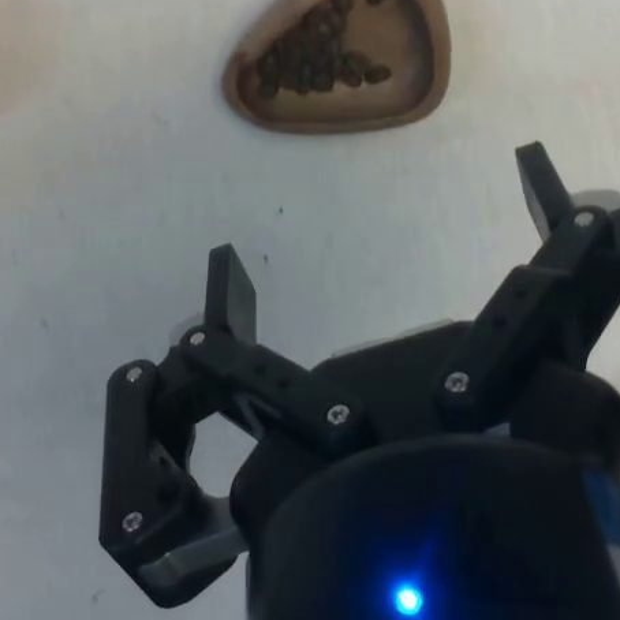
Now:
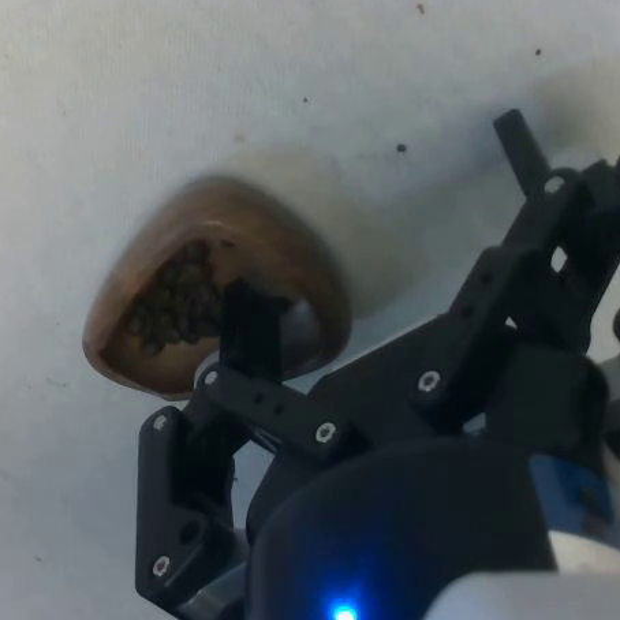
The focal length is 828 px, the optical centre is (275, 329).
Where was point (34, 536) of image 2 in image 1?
[56, 295]
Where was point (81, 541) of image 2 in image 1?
[98, 308]
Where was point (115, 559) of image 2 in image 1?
[120, 335]
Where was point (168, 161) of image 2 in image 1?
out of view
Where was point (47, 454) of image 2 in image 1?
[114, 198]
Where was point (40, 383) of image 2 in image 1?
[146, 116]
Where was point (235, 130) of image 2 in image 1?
out of view
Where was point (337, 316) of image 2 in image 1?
[443, 77]
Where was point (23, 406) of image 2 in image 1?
[118, 139]
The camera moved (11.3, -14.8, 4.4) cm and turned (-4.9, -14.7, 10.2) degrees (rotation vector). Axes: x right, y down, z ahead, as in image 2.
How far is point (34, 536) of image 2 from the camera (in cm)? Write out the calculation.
Match in image 1: (56, 295)
Lens distortion: small
With the camera's turn undone = (56, 295) rotated by (4.9, 14.7, -10.2) degrees = (263, 246)
Parallax in y = 246 − 536 = -290 px
Pixels from centre = 246 − 329 = -83 px
Depth = (focal length × move down − pixels from centre × move ahead) / parallax = (828 × (-14.8) − (-83) × 4.4) / (-290) = (-12254.4 − (-365.2)) / (-290) = -11889.2 / (-290) = 41.0 cm
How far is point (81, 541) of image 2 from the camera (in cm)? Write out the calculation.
Match in image 1: (98, 308)
Lens distortion: small
With the camera's turn undone = (98, 308) rotated by (4.9, 14.7, -10.2) degrees = (305, 251)
Parallax in y = 251 − 541 = -290 px
Pixels from centre = 251 − 329 = -78 px
Depth = (focal length × move down − pixels from centre × move ahead) / parallax = (828 × (-14.8) − (-78) × 4.4) / (-290) = (-12254.4 − (-343.2)) / (-290) = -11911.2 / (-290) = 41.1 cm
